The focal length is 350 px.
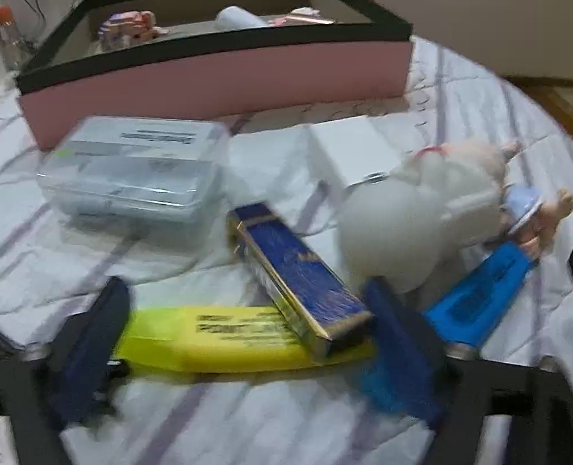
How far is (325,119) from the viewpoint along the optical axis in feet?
0.72

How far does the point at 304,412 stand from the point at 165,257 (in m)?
0.09

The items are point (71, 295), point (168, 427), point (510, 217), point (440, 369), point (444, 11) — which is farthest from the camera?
point (444, 11)

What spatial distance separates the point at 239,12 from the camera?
0.21m

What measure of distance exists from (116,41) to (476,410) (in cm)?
31.9

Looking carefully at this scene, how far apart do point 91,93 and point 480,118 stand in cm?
27.6

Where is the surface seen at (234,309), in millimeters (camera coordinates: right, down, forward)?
(-18, 28, 124)

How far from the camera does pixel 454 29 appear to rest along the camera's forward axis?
4.803ft

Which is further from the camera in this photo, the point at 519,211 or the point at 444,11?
the point at 444,11

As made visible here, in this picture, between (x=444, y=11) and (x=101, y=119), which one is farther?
(x=444, y=11)

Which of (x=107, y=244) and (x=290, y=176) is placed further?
(x=290, y=176)

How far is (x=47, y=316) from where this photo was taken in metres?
0.12

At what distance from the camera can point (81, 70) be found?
0.17 m

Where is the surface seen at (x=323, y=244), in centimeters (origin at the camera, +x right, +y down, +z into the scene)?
(1.7, 0.6, 15.8)

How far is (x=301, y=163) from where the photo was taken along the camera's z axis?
0.19m

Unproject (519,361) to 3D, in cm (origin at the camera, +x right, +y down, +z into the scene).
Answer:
(10.0, 5.8, 11.7)

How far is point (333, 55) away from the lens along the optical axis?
208mm

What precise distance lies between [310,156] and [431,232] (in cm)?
9.4

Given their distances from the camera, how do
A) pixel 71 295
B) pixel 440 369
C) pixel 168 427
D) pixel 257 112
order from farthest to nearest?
pixel 257 112 → pixel 71 295 → pixel 168 427 → pixel 440 369

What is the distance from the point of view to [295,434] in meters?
0.10

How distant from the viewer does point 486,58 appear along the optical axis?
1660mm

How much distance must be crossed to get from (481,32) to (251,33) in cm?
200.7

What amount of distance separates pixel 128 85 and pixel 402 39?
0.19 m
